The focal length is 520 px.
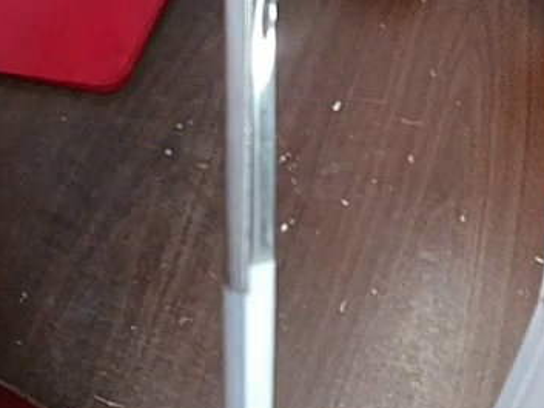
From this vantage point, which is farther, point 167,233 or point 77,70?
point 77,70

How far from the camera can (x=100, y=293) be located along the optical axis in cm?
29.2

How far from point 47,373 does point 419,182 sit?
272 mm

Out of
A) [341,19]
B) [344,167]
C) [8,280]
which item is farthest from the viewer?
[341,19]

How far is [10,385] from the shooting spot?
0.771 ft

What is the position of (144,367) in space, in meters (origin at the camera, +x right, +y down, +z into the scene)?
(-0.072, 0.092, 0.278)

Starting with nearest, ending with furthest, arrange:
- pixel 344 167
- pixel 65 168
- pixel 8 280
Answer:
pixel 8 280
pixel 65 168
pixel 344 167

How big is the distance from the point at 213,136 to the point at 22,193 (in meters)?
0.132

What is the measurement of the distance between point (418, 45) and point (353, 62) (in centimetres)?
6.6

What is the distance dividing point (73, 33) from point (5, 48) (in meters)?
0.055

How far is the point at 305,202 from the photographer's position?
334mm

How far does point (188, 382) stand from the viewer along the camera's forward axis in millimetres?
278

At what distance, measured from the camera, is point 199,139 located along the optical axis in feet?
1.127

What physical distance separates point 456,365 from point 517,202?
0.444 ft

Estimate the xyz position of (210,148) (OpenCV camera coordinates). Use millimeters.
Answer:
(-40, -37, 342)

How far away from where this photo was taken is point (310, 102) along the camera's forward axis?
36.9 cm

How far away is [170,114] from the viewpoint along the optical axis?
0.349 m

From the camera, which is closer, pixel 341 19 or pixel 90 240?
pixel 90 240

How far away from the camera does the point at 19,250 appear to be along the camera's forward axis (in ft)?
0.968

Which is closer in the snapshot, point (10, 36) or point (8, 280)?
point (8, 280)

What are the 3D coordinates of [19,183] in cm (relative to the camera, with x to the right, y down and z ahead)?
(-16.4, -1.7, 31.3)

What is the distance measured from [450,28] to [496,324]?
0.843 feet

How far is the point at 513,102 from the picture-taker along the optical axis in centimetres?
40.3
